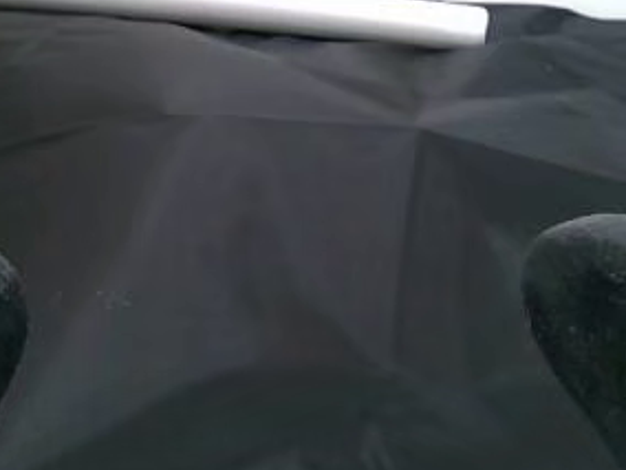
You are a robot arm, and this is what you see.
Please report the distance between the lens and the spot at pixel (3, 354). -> I'd say 91 mm.
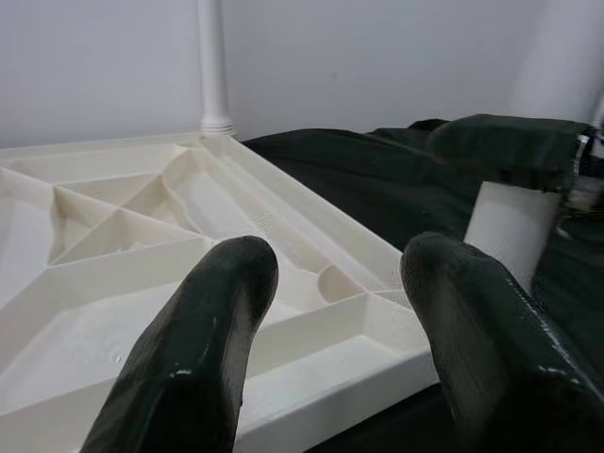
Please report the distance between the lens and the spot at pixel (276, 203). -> I'd say 408 mm.
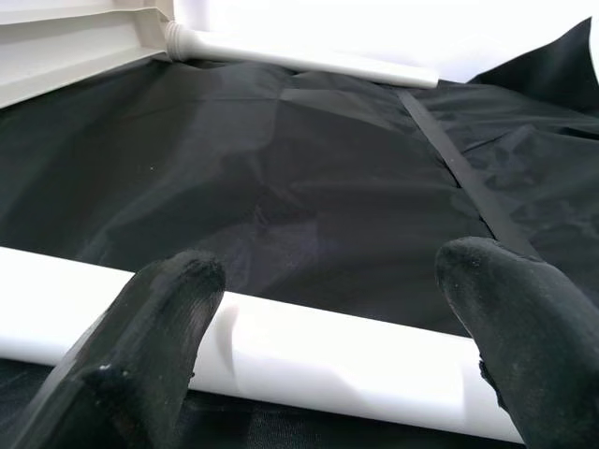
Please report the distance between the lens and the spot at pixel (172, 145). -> I'd say 265 mm.
